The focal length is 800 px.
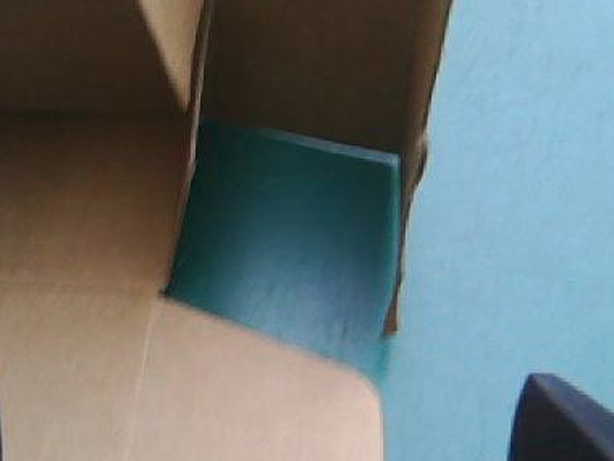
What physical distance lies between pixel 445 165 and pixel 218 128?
0.362 ft

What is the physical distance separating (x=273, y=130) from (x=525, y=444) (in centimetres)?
28.8

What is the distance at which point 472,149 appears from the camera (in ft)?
1.267

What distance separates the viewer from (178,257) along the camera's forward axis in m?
0.355

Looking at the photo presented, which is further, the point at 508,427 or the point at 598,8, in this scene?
the point at 598,8

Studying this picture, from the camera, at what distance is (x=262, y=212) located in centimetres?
36.7

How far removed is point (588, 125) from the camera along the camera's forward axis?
1.290ft

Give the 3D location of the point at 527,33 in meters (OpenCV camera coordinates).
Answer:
(0.113, -0.102, 0.424)

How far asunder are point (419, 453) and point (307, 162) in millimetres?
143

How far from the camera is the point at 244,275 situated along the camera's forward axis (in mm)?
351

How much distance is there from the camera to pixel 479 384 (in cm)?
32.9

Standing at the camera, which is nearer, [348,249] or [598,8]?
[348,249]

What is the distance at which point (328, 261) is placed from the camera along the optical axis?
35.5cm

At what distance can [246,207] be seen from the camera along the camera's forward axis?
14.51 inches

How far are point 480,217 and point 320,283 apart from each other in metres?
0.080

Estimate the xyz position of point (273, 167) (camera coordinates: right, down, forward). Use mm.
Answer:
(-16, -30, 380)

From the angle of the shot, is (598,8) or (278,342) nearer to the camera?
(278,342)

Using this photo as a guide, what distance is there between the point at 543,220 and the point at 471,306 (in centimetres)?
5.5

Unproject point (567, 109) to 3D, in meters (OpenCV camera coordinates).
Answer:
(0.125, -0.059, 0.398)

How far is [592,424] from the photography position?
0.343 ft
